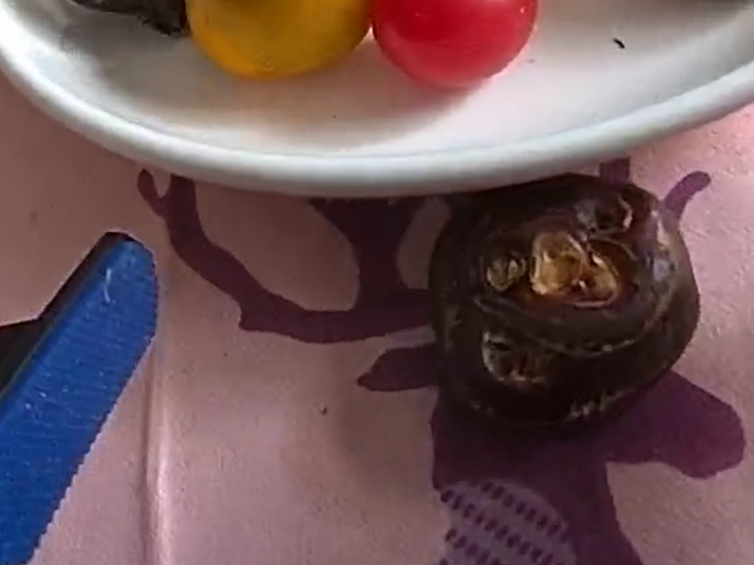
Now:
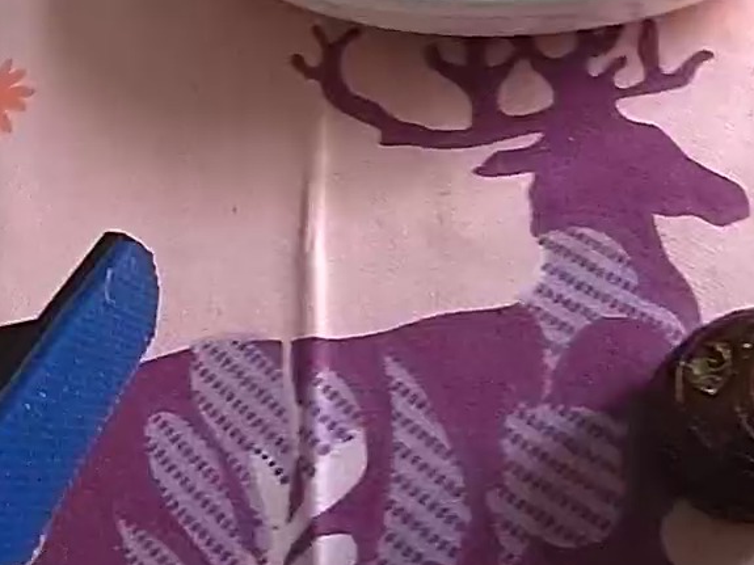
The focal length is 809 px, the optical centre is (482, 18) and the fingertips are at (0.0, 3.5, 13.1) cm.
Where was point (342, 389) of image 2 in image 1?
out of view
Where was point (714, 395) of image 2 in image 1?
out of view
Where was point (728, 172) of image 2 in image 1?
[718, 385]
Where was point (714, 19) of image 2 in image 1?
[714, 130]
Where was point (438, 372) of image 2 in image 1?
out of view
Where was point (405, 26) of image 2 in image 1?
[249, 185]
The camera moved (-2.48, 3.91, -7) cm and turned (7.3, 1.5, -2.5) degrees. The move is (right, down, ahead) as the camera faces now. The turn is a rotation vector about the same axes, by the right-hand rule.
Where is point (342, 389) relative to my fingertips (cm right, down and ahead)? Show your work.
Same point in image 1: out of view, so can't triangulate
Depth ~ 14.6 cm
Right of the camera ~ -2.8 cm
Down from the camera ~ 7.3 cm
From the fingertips = (right, down, depth) - fingertips = (-2.8, 7.3, 14.6) - (0.0, 3.5, 13.1) = (-2.8, 3.8, 1.5) cm
Between the fingers? no
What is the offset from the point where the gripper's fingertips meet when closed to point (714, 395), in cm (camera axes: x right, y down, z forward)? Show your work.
Same point in image 1: out of view, so can't triangulate
Depth ~ 12.0 cm
Right of the camera ~ 3.8 cm
Down from the camera ~ 6.3 cm
From the fingertips = (right, down, depth) - fingertips = (3.8, 6.3, 12.0) - (0.0, 3.5, 13.1) = (3.8, 2.8, -1.1) cm
Between the fingers? no
